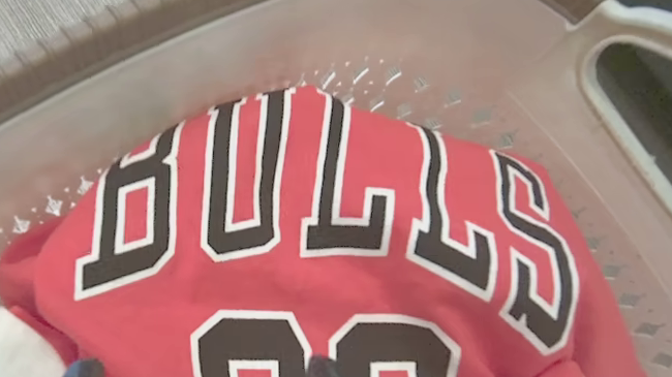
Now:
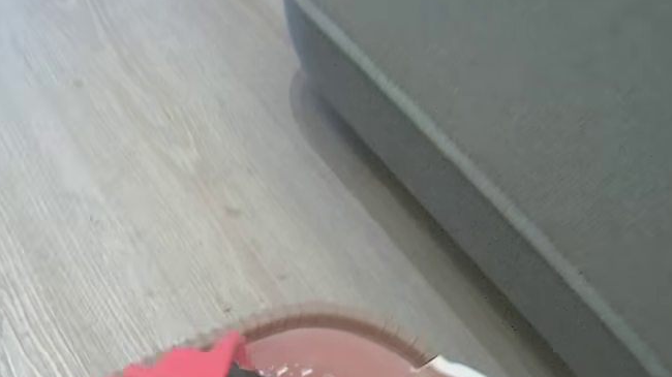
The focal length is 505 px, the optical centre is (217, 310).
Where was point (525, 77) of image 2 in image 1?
out of view
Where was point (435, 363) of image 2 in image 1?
[608, 7]
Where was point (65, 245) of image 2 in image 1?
out of view
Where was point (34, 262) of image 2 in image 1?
[10, 7]
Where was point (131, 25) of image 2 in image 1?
out of view
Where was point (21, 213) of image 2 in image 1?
out of view
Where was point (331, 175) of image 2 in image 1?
out of view
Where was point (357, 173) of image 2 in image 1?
out of view
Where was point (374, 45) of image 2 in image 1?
out of view
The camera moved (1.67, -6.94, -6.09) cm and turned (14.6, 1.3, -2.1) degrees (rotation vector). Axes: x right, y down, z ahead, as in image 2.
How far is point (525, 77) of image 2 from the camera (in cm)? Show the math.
Match in image 1: out of view, so can't triangulate
Depth: about 27.9 cm
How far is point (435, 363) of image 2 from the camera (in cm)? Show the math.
Match in image 1: (608, 7)
Lens distortion: too large to triangulate
Depth: about 22.4 cm
